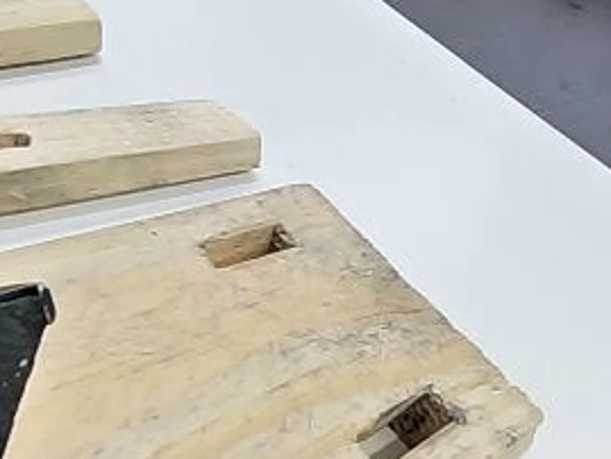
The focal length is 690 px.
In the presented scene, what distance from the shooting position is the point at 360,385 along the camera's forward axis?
21.6 centimetres

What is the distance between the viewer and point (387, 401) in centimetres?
21.4

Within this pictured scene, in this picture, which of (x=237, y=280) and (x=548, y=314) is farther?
(x=548, y=314)

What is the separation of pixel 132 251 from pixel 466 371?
0.119 meters

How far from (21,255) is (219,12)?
10.29 inches

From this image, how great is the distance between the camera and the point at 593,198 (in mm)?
405

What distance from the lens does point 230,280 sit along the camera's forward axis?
0.236 metres

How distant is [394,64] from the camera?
1.505 ft

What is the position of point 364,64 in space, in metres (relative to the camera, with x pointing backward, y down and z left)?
(-0.446, -0.105, -0.039)

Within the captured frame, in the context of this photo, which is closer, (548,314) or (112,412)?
(112,412)

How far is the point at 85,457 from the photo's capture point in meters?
0.175

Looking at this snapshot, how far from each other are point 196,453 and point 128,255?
7.4cm

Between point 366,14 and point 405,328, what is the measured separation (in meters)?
0.325

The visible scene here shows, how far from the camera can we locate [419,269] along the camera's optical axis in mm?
308

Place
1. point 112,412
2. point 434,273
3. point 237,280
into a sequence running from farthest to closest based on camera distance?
point 434,273, point 237,280, point 112,412

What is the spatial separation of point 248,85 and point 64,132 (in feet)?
0.427

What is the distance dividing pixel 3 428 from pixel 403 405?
0.152m

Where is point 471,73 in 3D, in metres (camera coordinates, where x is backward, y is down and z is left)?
(-0.487, -0.111, -0.119)

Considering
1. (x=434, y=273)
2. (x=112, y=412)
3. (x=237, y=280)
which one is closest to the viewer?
(x=112, y=412)

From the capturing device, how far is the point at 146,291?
221 millimetres

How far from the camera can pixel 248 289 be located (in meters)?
0.234

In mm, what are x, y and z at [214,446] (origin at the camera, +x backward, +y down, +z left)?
(-186, 58, 24)
